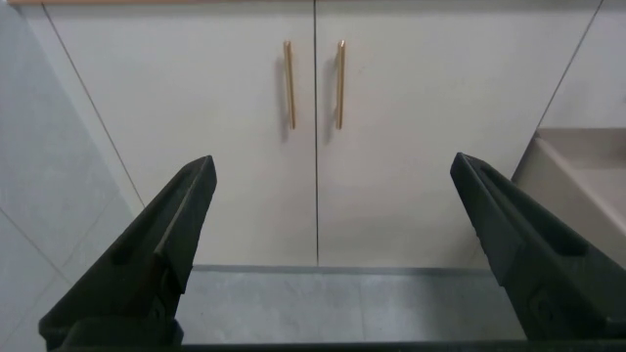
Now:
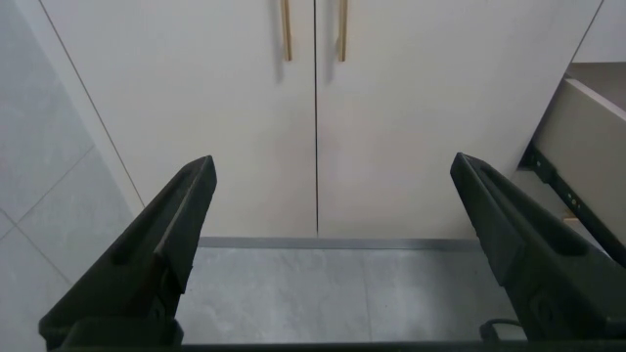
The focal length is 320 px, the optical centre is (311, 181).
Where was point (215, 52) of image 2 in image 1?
[228, 118]
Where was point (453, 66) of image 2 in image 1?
[437, 129]
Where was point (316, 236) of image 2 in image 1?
[316, 264]
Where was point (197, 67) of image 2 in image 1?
[212, 130]
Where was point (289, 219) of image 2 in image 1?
[292, 250]
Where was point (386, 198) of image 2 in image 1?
[380, 234]
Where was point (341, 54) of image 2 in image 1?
[339, 121]
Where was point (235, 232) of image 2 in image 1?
[242, 261]
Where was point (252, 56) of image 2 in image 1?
[261, 121]
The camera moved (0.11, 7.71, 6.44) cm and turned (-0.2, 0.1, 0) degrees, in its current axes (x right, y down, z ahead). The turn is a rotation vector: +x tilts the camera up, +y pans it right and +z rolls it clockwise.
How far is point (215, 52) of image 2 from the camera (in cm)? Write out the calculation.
Same point in image 1: (228, 118)
Lens distortion: small
With the camera's turn undone = (228, 118) rotated by (0.2, -0.1, 0) degrees = (227, 117)
Parallax in y = 117 - 52 = 65 px
Pixels from centre = 117 - 181 = -64 px
Depth = (focal length * move down - pixels from centre * move ahead) / parallax = (320 * 7.71 - (-64) * 6.44) / 65 = (2467.2 - (-412.16)) / 65 = 2879.36 / 65 = 44.3 cm
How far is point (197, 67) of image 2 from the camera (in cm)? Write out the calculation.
Same point in image 1: (212, 130)
Lens distortion: small
With the camera's turn undone = (212, 130) rotated by (0.2, -0.1, 0) degrees = (211, 129)
Parallax in y = 129 - 67 = 62 px
Pixels from centre = 129 - 181 = -52 px
Depth = (focal length * move down - pixels from centre * move ahead) / parallax = (320 * 7.71 - (-52) * 6.44) / 62 = (2467.2 - (-334.88)) / 62 = 2802.08 / 62 = 45.2 cm
